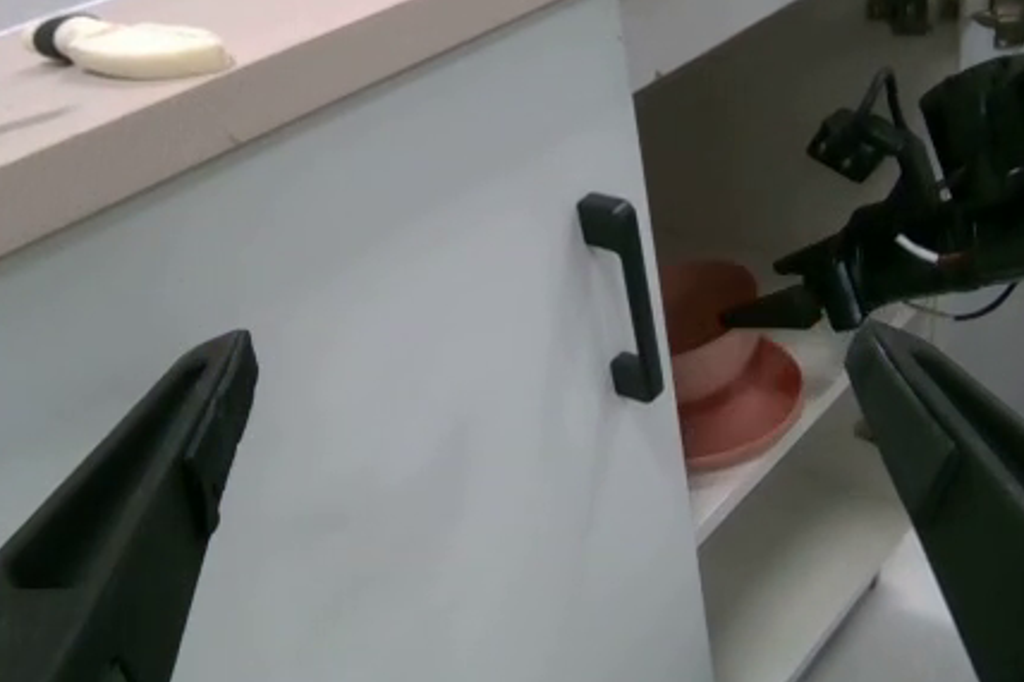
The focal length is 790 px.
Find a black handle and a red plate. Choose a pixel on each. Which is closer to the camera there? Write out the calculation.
Black handle: at (608, 218), depth ~ 32.5 cm
Red plate: at (735, 424), depth ~ 57.6 cm
Compare the depths: 32.5 < 57.6
Closer to the camera: black handle
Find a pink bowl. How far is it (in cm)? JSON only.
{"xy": [704, 285], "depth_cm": 64.0}
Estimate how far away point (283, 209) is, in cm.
23.2
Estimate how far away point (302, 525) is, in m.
0.264
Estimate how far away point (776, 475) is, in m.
0.908
